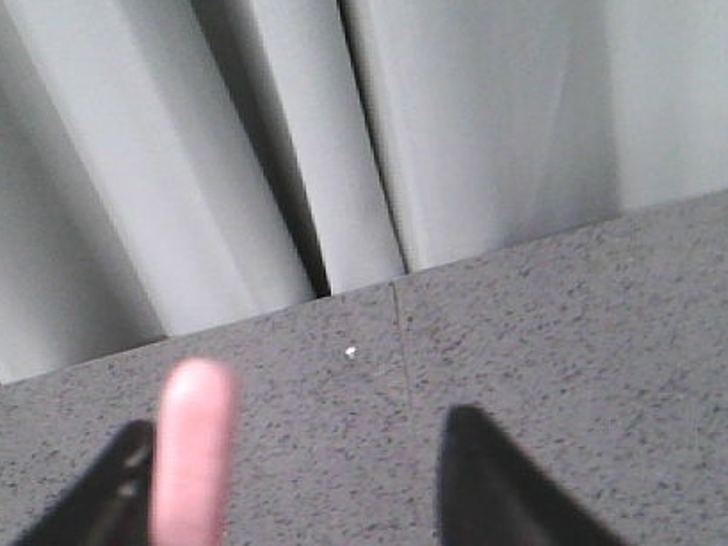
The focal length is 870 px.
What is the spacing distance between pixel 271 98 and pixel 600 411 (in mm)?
202

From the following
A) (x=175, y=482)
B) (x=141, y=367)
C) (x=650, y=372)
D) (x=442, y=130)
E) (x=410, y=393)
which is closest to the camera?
(x=175, y=482)

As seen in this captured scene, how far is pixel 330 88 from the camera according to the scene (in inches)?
15.42

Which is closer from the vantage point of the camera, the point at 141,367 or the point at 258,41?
the point at 258,41

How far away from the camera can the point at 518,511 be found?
88 mm

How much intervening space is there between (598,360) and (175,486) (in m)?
0.299

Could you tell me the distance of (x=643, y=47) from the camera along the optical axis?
435 millimetres

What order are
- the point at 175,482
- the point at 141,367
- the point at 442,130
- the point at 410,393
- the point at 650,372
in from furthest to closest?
the point at 141,367 → the point at 442,130 → the point at 410,393 → the point at 650,372 → the point at 175,482

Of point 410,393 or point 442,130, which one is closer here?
point 410,393

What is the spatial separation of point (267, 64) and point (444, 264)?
0.137 metres

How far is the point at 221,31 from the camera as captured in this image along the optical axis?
41.0 centimetres

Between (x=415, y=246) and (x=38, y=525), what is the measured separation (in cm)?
37.3

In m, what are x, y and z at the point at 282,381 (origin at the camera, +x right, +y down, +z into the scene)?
(-0.039, 0.051, 0.415)

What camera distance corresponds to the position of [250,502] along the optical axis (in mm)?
361

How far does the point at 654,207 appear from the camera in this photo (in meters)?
0.484

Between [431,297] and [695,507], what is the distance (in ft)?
0.531

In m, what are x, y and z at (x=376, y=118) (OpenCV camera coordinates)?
(0.006, -0.073, 0.412)

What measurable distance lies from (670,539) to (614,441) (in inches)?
1.75

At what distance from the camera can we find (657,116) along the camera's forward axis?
455 mm

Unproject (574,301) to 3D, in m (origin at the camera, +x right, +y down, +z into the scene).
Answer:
(0.094, 0.013, 0.403)

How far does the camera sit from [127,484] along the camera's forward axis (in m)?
0.092

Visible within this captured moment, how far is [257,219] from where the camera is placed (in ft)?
1.426

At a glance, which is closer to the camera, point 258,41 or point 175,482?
point 175,482
